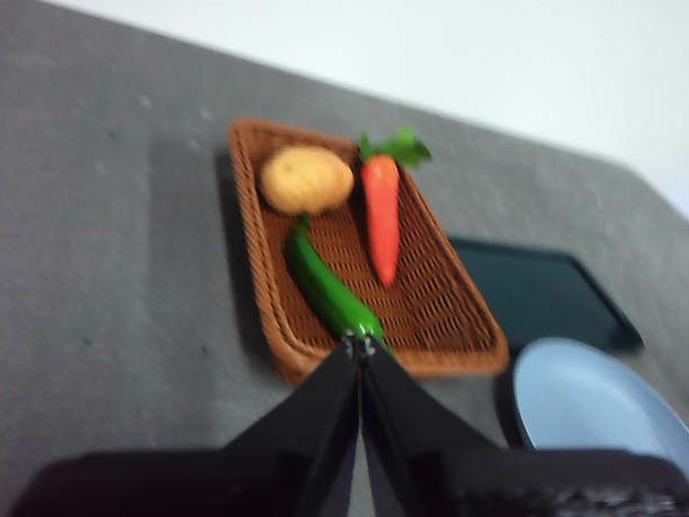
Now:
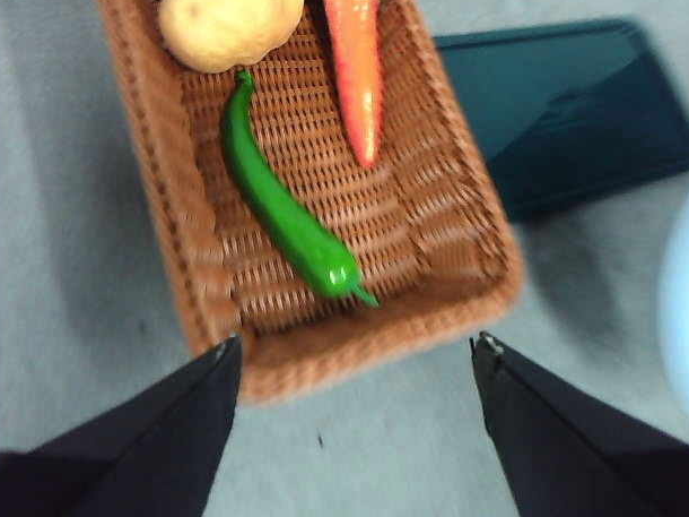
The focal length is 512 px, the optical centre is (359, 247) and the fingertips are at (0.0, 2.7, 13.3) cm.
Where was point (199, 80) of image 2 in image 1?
[273, 217]
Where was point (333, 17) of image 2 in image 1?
[369, 193]
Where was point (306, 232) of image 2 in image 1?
[345, 296]
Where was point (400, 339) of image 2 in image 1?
[417, 360]
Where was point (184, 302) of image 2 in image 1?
[265, 298]
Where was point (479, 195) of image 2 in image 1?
[471, 294]
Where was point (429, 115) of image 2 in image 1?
[433, 252]
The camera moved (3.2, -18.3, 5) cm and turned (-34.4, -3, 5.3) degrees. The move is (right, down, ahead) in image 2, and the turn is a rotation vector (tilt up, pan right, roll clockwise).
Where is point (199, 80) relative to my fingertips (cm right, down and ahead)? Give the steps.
Same point in image 1: (273, 217)
Lens distortion: small
Corrected for the turn = (273, 217) rotated by (34.4, 3, -5.3) degrees = (263, -137)
Disparity in y = -137 - 80 = -217 px
Pixels from centre = -137 - 247 = -384 px
Depth = (focal length × move down - pixels from centre × move ahead) / disparity = (512 × (-18.3) - (-384) × 5) / (-217) = (-9369.6 - (-1920)) / (-217) = -7449.6 / (-217) = 34.3 cm
Right of the camera = (x - centre x) × depth / focal length = (199 - 359) × 34.3 / 512 = -10.7 cm
Down from the camera = (y - centre y) × depth / focal length = (80 - 247) × 34.3 / 512 = -11.2 cm
From the fingertips = (right, down, depth) - fingertips = (-10.7, -11.2, 34.3) - (0.0, 2.7, 13.3) = (-10.7, -13.9, 21.0) cm
If I closed now, would that point be between the fingertips? no
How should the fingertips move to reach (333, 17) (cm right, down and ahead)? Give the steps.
Same point in image 1: (369, 193)
Lens distortion: small
Corrected for the turn = (369, 193) rotated by (34.4, 3, -5.3) degrees = (380, -192)
Disparity in y = -192 - 17 = -209 px
Pixels from centre = -192 - 247 = -439 px
Depth = (focal length × move down - pixels from centre × move ahead) / disparity = (512 × (-18.3) - (-439) × 5) / (-209) = (-9369.6 - (-2195)) / (-209) = -7174.6 / (-209) = 34.3 cm
Right of the camera = (x - centre x) × depth / focal length = (333 - 359) × 34.3 / 512 = -1.7 cm
Down from the camera = (y - centre y) × depth / focal length = (17 - 247) × 34.3 / 512 = -15.4 cm
From the fingertips = (right, down, depth) - fingertips = (-1.7, -15.4, 34.3) - (0.0, 2.7, 13.3) = (-1.7, -18.1, 21.0) cm
If I closed now, would that point be between the fingertips? no
